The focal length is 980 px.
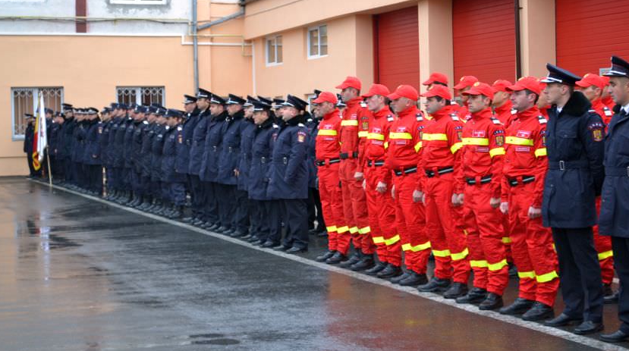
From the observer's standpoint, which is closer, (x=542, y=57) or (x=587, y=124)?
(x=587, y=124)

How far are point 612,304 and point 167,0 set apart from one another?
87.3 feet

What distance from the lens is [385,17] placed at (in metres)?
25.0

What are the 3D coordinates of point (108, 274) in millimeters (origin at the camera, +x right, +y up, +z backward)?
(-2480, -1190, -11820)

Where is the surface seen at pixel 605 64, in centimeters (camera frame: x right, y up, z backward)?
(517, 197, -1741)

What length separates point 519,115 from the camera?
8875 mm

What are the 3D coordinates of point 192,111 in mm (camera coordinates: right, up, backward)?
(-2200, 1148, -17658)

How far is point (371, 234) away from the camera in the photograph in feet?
38.2

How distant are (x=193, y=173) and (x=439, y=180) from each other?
769 cm

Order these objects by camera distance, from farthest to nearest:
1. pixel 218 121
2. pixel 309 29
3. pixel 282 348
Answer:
pixel 309 29
pixel 218 121
pixel 282 348

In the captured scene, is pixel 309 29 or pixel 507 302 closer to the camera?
pixel 507 302

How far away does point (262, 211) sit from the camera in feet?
47.8

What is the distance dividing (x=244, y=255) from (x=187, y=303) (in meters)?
3.67

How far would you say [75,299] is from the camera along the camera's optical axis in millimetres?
10062

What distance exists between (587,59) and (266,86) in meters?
16.6

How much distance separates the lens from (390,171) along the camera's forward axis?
440 inches

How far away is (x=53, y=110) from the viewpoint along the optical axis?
32724 millimetres

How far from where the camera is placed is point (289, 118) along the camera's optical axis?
44.9 feet

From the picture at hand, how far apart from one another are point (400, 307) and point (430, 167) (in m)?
1.58

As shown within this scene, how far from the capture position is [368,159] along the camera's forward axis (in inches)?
452

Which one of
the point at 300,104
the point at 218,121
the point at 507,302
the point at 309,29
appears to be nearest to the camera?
the point at 507,302

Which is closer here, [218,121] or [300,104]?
[300,104]

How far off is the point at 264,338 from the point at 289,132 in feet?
19.8
